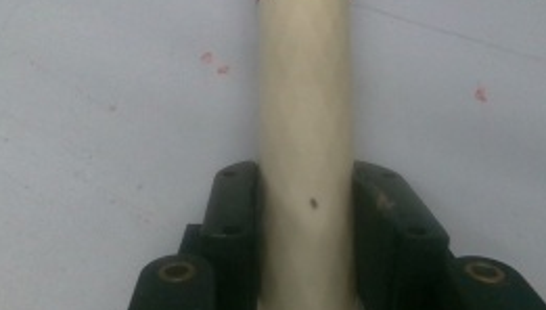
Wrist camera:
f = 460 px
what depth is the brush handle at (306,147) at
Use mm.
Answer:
92
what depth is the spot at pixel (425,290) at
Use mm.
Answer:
74
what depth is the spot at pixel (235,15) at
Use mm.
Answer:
141
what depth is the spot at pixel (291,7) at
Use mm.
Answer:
100
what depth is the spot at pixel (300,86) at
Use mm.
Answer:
95
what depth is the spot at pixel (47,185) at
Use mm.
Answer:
119
